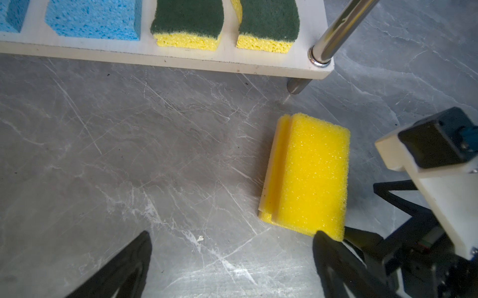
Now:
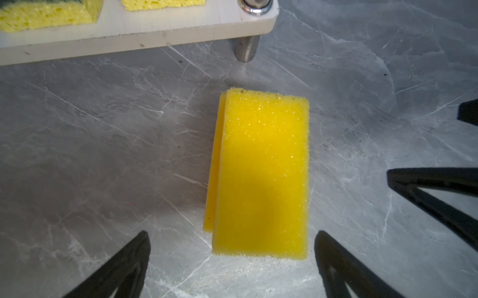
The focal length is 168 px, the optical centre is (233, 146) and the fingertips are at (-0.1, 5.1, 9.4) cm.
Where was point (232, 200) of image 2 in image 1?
[294, 190]
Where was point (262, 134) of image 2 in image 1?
[317, 148]
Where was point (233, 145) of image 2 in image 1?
[297, 152]
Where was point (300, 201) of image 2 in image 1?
[341, 199]
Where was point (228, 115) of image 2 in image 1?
[296, 131]
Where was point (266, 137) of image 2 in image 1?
[319, 150]
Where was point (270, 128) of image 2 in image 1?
[323, 144]
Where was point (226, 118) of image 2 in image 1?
[294, 132]
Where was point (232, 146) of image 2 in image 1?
[297, 152]
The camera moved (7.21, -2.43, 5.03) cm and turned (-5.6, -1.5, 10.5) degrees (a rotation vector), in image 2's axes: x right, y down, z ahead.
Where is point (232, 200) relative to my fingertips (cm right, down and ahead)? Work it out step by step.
In image 1: (294, 190)
Lens distortion: small
Without the rotation = (294, 190) rotated by (5.6, 1.5, -10.5) degrees = (303, 161)
Shift in x = 303 - 232 = 71 px
Pixels from centre = 303 - 233 = 70 px
Depth = (focal length * move right - pixels from centre * move ahead) / shift = (168 * 7.21 - 70 * 5.03) / 71 = (1211.28 - 352.1) / 71 = 859.18 / 71 = 12.1 cm
Right of the camera: about 0.0 cm
Down from the camera: about 3.7 cm
From the fingertips = (right, down, depth) - fingertips = (0.0, 3.7, 12.1) - (-0.1, 5.1, 9.4) = (0.1, -1.4, 2.7) cm
Between the fingers? no
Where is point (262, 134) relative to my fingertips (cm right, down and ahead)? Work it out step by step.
In image 1: (317, 148)
Lens distortion: small
Without the rotation = (317, 148) rotated by (5.6, 1.5, -10.5) degrees = (321, 115)
Shift in x = 321 - 262 = 59 px
Pixels from centre = 321 - 233 = 88 px
Depth = (focal length * move right - pixels from centre * move ahead) / shift = (168 * 7.21 - 88 * 5.03) / 59 = (1211.28 - 442.64) / 59 = 768.64 / 59 = 13.0 cm
Right of the camera = (x - centre x) * depth / focal length = (262 - 233) * 13.0 / 168 = 2.2 cm
Down from the camera = (y - centre y) * depth / focal length = (134 - 146) * 13.0 / 168 = -0.9 cm
From the fingertips = (right, down, depth) - fingertips = (2.2, -0.9, 13.0) - (-0.1, 5.1, 9.4) = (2.3, -6.0, 3.6) cm
Between the fingers? no
